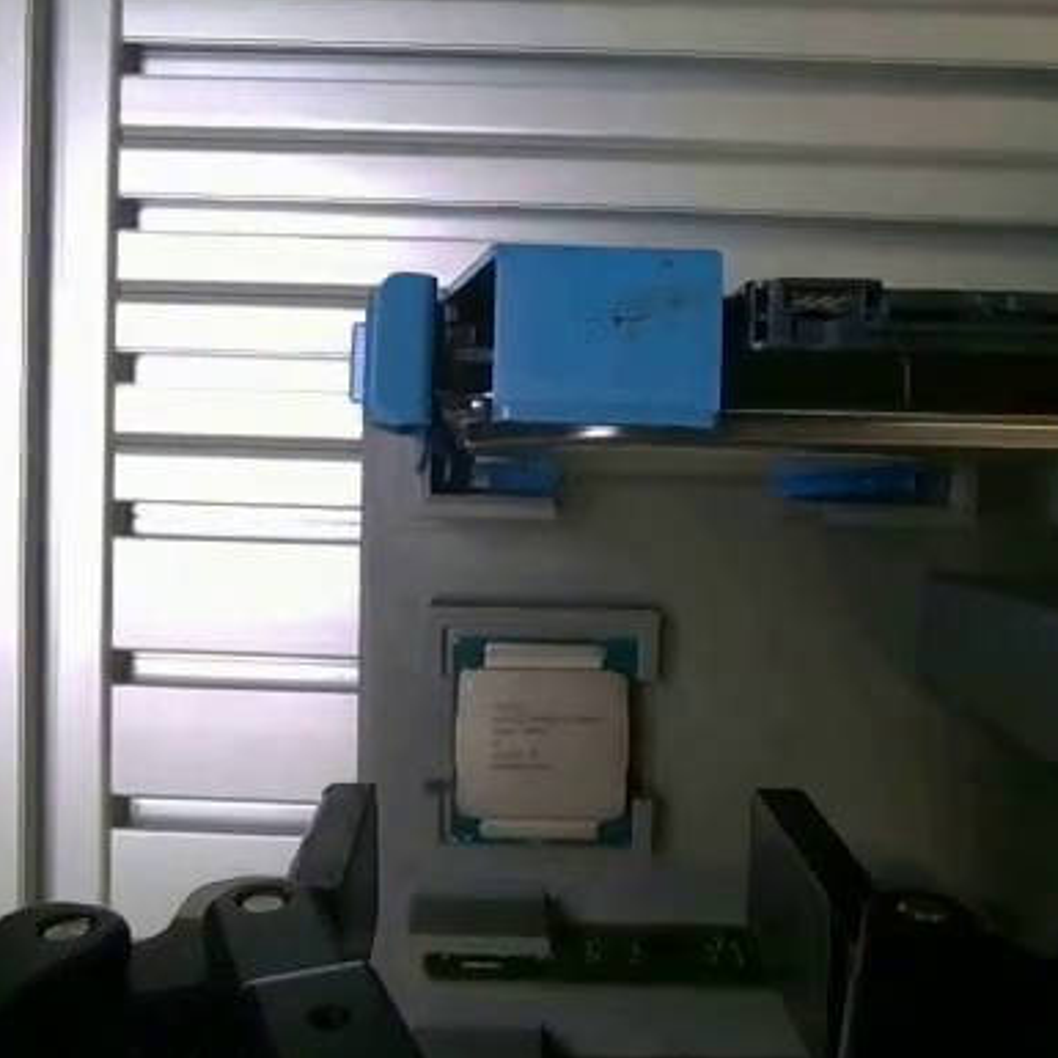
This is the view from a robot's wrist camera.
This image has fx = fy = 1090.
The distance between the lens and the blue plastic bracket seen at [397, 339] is 11.8 centimeters.
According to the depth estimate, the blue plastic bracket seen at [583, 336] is 12.2 centimeters from the camera.
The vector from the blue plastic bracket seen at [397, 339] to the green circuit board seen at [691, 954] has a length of 21.1 centimeters.
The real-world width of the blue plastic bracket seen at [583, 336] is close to 2.5 centimeters.
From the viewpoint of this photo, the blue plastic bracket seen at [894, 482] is 25.0 centimeters away.
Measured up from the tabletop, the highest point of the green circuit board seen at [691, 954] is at 2.8 centimeters.
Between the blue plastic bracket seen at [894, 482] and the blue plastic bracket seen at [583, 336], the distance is 15.4 centimeters.
